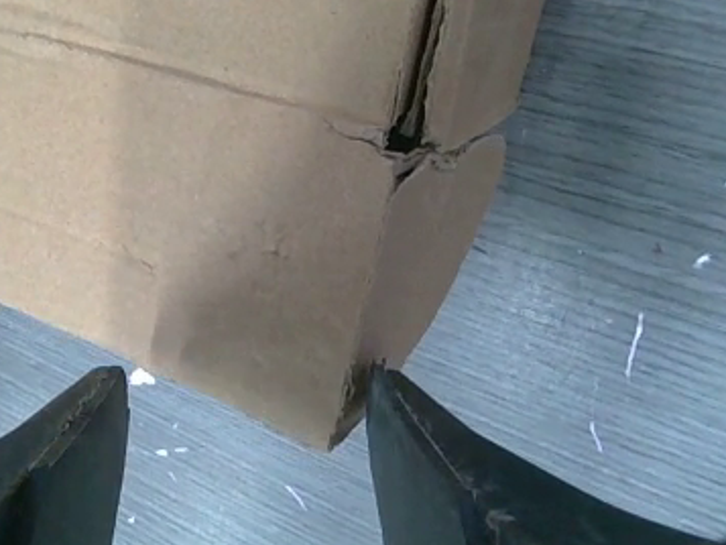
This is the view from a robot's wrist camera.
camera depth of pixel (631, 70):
0.177 meters
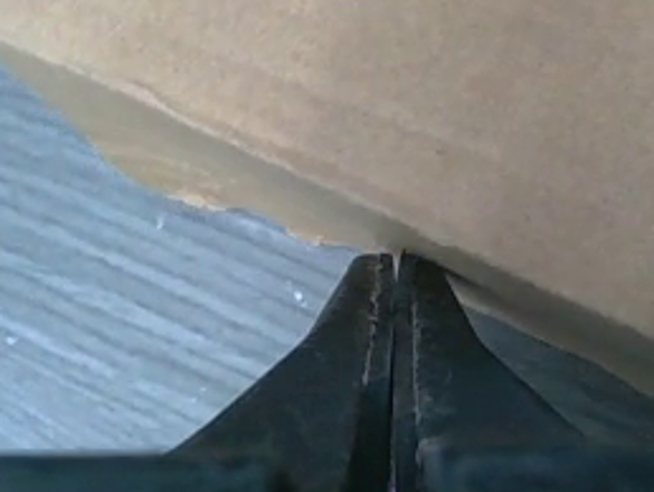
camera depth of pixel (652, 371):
0.116 meters
